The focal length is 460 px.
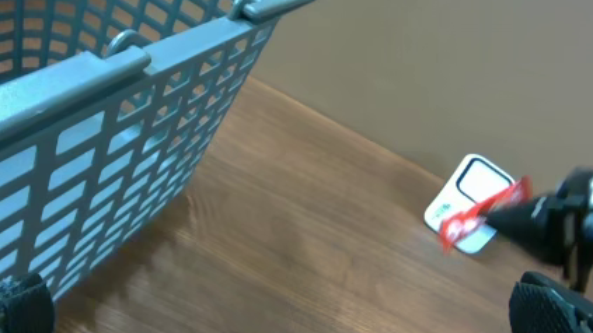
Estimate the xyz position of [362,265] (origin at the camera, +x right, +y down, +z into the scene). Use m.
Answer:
(0.077, 0.116, 0.546)

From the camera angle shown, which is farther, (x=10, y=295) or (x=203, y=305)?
(x=203, y=305)

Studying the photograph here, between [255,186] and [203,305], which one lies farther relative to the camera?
[255,186]

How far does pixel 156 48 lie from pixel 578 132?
0.687 metres

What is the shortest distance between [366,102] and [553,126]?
11.02 inches

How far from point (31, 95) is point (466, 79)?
0.650m

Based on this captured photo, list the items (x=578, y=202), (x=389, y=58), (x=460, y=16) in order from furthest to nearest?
(x=389, y=58)
(x=460, y=16)
(x=578, y=202)

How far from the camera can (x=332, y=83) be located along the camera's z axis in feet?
2.401

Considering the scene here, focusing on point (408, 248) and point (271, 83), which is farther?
point (271, 83)

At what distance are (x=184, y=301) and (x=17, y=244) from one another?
226mm

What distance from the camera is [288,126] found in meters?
0.697

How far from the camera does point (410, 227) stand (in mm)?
639

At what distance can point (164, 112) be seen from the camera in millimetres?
286

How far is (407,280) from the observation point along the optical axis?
56.1 cm

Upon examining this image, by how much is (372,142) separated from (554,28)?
30.9 cm

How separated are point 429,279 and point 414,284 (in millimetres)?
30

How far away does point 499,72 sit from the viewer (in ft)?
2.157

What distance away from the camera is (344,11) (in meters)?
0.662

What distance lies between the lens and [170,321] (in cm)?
39.6

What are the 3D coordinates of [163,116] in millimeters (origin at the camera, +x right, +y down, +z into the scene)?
(-77, -29, 261)

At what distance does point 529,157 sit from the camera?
72.2 centimetres

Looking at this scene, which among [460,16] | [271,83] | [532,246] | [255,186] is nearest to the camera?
[532,246]

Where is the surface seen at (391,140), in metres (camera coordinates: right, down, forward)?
(0.160, -0.044, 0.766)
